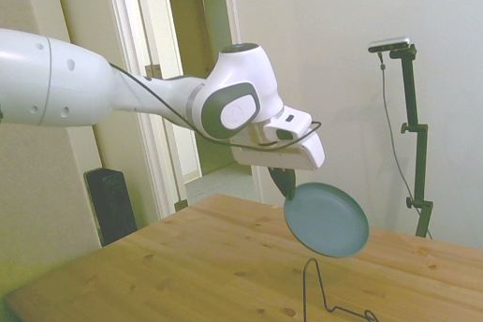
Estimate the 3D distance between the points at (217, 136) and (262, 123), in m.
0.099
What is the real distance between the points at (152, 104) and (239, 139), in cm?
19.3
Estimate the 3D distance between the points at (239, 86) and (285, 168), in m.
0.220
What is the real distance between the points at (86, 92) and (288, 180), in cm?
43.4
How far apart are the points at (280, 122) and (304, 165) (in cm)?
9.9
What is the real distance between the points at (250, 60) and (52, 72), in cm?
29.2
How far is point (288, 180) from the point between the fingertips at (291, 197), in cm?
6.2
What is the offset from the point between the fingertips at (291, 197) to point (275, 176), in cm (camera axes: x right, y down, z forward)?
-3.5, -4.7, -3.4
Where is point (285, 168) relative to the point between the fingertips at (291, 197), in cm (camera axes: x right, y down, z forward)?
-1.5, -6.7, -6.5
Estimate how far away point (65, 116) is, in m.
0.443
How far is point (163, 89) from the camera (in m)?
0.641
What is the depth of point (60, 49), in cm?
42.9
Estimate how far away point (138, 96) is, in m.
0.606
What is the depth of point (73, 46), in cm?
44.7
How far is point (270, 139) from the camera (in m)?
0.679
